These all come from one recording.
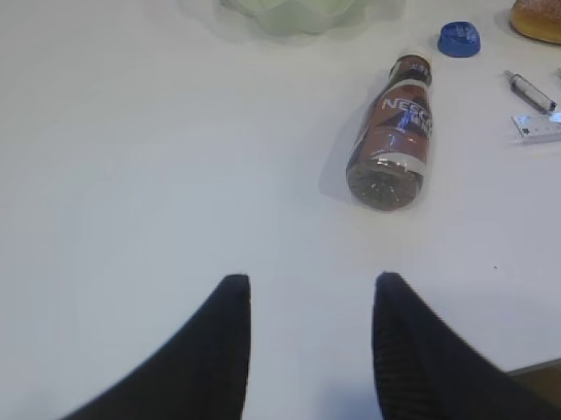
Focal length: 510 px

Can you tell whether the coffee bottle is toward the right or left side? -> right
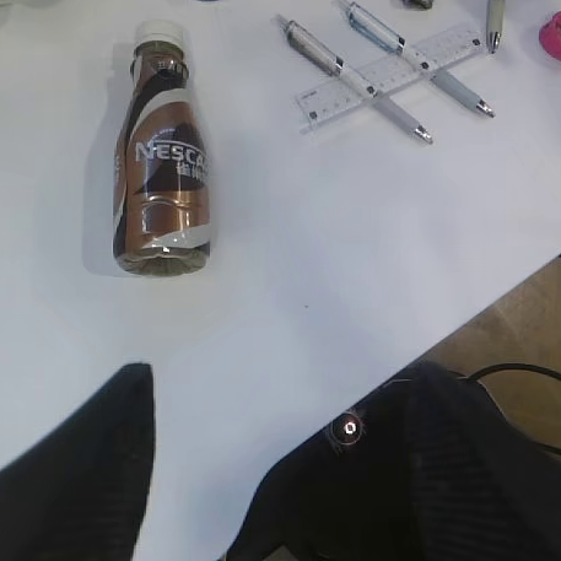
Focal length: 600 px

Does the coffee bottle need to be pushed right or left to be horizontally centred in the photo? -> right
